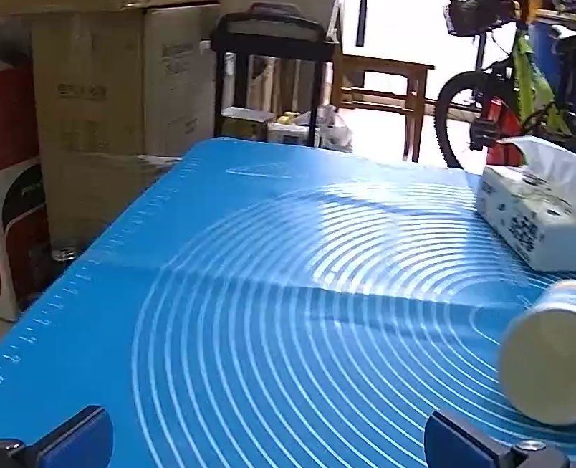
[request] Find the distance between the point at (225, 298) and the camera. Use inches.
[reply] Around 13.9 in
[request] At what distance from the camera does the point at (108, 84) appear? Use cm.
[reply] Around 81.6 cm
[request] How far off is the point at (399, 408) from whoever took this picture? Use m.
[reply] Around 0.271 m
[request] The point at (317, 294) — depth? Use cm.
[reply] Around 36.5 cm
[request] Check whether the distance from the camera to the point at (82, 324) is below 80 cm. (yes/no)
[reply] Yes
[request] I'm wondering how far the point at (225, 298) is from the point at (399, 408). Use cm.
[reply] Around 13.9 cm
